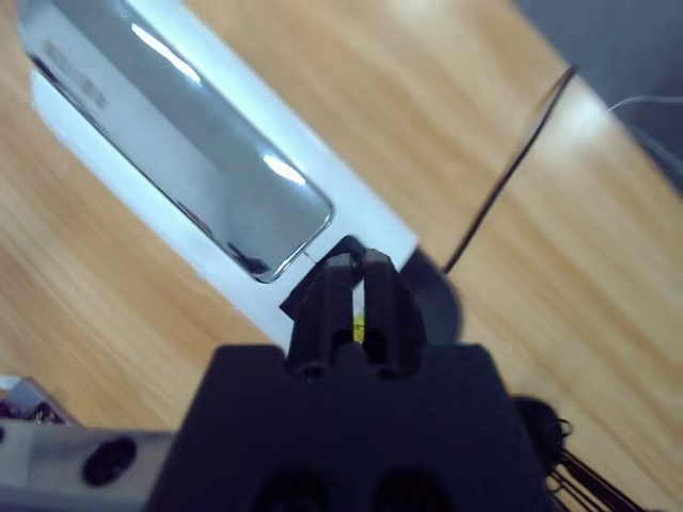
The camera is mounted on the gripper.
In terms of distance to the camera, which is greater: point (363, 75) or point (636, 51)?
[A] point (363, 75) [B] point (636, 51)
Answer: [B]
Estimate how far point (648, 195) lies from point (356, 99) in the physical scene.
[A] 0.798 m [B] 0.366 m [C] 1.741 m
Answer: [B]
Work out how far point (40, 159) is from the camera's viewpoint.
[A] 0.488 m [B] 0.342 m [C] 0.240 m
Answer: [B]
